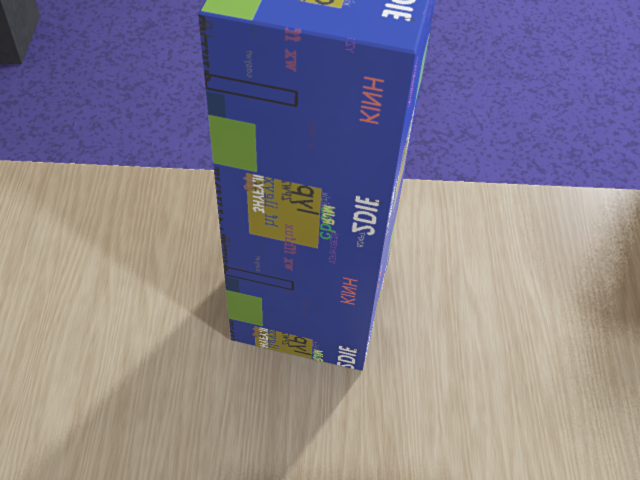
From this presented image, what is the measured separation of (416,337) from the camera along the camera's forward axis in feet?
1.350

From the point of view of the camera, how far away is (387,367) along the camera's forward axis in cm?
40.0

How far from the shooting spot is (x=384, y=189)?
0.290 m

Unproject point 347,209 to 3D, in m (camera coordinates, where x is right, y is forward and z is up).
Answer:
(0.010, 0.303, 0.012)

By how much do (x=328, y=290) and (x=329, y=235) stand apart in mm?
39

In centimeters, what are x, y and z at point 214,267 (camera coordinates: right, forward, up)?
(-5.7, 43.3, -1.5)

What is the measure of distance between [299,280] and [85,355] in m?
0.125

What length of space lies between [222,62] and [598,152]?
4.454ft

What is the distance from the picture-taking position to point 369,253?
321 millimetres

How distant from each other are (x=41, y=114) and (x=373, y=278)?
1.313 metres

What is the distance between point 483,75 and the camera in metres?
1.616

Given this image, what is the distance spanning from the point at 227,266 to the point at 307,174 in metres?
0.079

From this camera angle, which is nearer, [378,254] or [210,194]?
[378,254]

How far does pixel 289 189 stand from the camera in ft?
0.992

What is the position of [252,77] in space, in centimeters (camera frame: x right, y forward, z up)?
(-2.2, 26.3, 5.3)

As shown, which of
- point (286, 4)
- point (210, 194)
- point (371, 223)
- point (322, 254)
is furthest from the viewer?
point (210, 194)

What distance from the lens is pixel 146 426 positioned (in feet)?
1.236

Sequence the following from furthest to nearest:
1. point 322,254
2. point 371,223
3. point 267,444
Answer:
point 267,444, point 322,254, point 371,223

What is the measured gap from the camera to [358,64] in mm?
248

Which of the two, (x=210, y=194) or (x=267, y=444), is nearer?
(x=267, y=444)

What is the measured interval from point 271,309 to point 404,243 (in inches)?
4.21

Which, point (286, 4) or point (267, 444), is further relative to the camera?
point (267, 444)

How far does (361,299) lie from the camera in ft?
1.144
